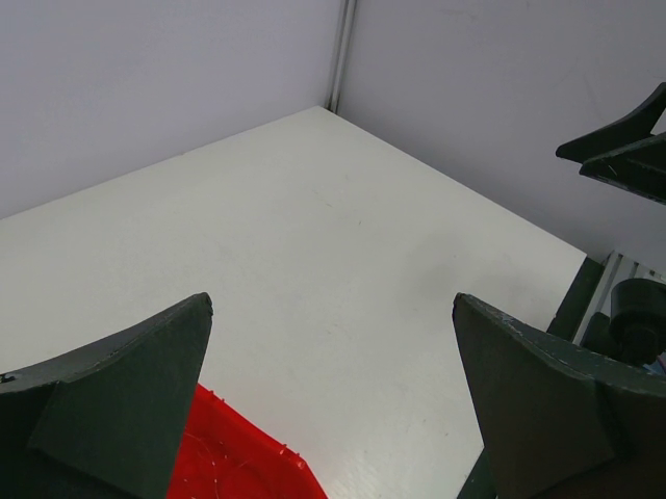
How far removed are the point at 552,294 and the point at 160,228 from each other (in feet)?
2.127

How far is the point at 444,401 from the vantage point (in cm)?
51.1

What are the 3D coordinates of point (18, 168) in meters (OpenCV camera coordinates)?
(-0.456, -0.125, 0.579)

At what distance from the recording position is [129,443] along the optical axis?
0.091 metres

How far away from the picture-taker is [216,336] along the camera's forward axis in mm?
518

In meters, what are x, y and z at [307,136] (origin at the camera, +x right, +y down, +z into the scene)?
(-0.063, -0.266, 0.910)

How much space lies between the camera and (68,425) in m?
0.070

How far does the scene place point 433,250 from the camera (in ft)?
2.328

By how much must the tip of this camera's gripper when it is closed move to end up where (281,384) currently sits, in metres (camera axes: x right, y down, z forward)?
(-0.064, 0.136, 0.339)

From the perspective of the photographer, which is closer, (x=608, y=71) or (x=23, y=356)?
(x=23, y=356)

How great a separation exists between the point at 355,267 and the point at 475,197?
1.186 feet

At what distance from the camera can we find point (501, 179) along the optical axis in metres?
0.881

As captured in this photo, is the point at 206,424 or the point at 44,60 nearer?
the point at 206,424

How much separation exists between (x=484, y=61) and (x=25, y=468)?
35.78 inches

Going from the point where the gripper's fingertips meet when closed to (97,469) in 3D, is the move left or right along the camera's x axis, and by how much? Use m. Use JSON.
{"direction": "left", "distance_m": 0.045}

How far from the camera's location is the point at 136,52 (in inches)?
24.32

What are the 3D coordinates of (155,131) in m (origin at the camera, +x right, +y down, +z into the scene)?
(-0.320, -0.221, 0.719)

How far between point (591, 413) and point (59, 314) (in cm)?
58.1

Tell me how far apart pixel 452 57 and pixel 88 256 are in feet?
2.492

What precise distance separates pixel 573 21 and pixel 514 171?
10.99 inches

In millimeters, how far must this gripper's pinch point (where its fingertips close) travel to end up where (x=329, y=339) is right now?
407

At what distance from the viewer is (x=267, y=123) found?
3.025 ft

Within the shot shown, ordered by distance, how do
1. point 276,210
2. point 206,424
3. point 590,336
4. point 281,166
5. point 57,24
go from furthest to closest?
point 281,166, point 276,210, point 590,336, point 57,24, point 206,424

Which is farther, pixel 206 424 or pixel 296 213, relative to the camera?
pixel 296 213

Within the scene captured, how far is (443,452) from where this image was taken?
465 millimetres

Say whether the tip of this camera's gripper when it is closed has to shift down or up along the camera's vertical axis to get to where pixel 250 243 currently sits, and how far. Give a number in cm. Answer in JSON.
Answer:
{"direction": "up", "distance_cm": 3.7}

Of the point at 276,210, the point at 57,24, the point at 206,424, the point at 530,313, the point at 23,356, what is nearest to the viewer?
the point at 206,424
